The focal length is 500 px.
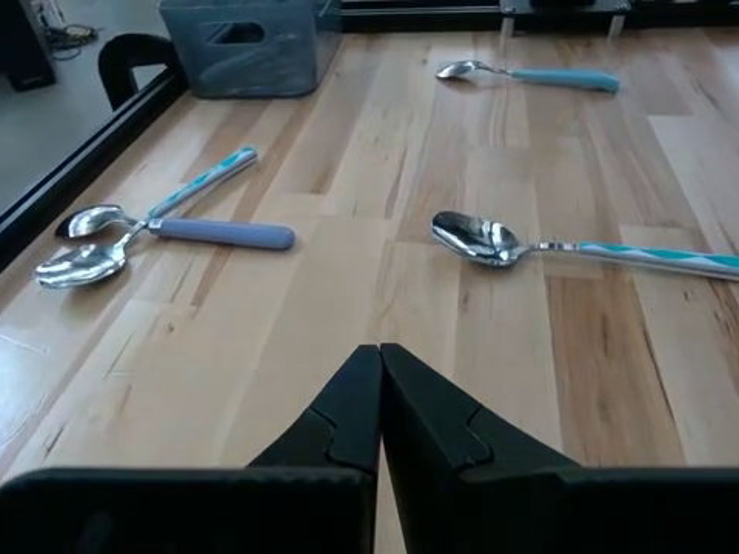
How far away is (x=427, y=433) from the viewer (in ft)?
0.229

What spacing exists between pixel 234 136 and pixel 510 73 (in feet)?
0.839

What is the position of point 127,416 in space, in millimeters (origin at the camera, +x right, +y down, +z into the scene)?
(-109, 62, 215)

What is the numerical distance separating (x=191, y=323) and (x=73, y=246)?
0.119 meters

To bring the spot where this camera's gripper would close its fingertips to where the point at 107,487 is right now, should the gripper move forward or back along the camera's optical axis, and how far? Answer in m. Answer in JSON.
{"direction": "back", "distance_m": 0.077}

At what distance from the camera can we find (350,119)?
1.376 feet

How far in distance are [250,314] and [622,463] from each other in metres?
0.179

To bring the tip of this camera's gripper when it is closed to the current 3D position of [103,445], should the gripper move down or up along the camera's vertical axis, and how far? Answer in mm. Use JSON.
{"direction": "down", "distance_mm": 52}

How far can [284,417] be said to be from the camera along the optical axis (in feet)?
0.697

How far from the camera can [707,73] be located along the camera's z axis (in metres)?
0.445

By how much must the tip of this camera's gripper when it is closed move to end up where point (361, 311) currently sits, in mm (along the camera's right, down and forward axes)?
(-8, -2, 148)

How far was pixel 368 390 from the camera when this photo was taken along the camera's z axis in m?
0.080

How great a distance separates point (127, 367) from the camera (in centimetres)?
23.6

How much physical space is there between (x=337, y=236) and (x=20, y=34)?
3.568 m

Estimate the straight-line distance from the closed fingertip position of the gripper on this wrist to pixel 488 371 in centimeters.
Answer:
12.9

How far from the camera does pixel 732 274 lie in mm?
261

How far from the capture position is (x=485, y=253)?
0.271 meters

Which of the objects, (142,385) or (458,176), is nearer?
(142,385)

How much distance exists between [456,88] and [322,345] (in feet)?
1.016

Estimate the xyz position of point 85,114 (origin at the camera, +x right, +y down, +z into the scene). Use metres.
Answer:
(-1.556, -0.890, 2.627)

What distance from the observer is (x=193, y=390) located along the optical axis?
0.225 metres

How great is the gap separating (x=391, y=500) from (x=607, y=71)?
43.6 centimetres

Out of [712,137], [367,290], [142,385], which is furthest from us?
[712,137]

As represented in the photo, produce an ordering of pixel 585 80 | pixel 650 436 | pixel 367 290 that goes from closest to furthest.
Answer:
1. pixel 650 436
2. pixel 367 290
3. pixel 585 80

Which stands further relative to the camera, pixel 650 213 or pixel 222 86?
pixel 222 86

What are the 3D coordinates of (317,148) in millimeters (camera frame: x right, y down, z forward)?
(-40, -100, 387)

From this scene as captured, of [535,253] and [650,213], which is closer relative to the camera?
[535,253]
